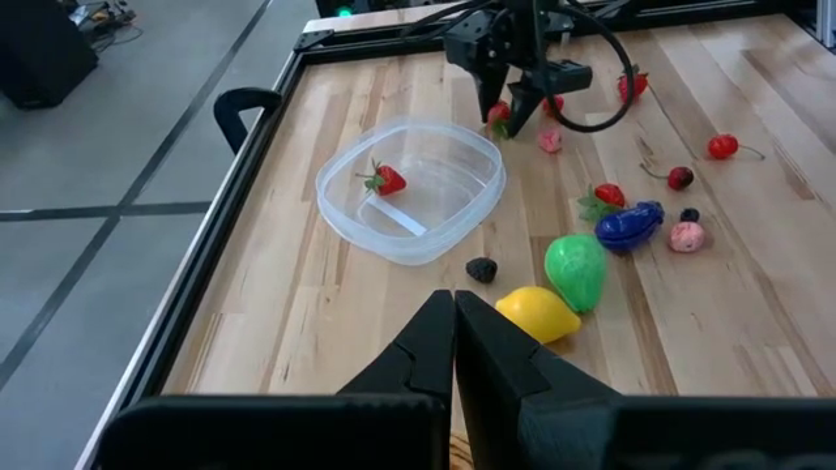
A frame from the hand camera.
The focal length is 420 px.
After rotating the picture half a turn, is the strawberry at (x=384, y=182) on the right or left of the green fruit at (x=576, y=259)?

right

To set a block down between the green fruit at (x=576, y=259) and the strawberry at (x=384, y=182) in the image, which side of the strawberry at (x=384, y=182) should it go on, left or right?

right

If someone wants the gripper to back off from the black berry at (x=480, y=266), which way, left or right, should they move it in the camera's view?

left

